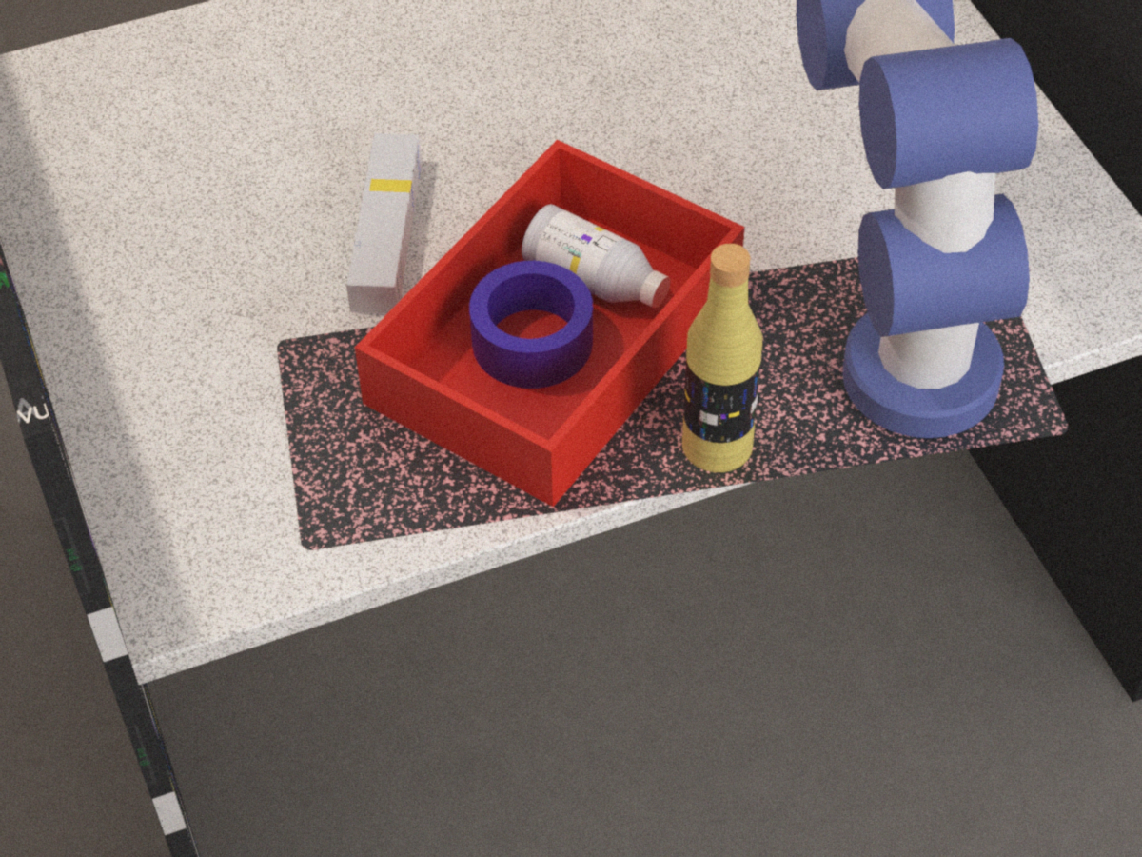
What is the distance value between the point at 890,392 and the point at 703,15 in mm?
546

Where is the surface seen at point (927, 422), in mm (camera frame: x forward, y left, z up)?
(1737, -300, 5)

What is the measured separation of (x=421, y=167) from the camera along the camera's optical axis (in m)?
1.968

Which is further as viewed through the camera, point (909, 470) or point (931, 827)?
point (909, 470)

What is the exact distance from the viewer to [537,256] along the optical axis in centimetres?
184.6

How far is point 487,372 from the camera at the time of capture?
1.802m

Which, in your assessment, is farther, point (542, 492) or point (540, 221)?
point (540, 221)

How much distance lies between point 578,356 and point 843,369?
231 mm

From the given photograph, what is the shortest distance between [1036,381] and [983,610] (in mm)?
741

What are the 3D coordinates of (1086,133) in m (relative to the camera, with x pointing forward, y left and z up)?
(2.110, -0.527, 0.301)

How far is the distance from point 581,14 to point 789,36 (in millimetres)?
212

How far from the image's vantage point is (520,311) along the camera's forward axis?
6.065 feet

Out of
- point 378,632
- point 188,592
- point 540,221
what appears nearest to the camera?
point 188,592

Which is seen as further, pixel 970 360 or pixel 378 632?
pixel 378 632

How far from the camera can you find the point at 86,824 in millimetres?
2320

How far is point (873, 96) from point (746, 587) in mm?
1009

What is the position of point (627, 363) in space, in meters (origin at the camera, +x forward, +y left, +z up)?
(1.716, -0.047, 0.054)

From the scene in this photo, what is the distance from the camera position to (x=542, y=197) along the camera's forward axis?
189.3 cm

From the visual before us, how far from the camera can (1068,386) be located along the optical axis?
2317mm

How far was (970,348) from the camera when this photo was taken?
1.731m

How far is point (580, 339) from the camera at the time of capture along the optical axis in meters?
1.776

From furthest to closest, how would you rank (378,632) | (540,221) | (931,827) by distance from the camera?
(378,632), (931,827), (540,221)

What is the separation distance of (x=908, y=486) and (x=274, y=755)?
0.855 meters
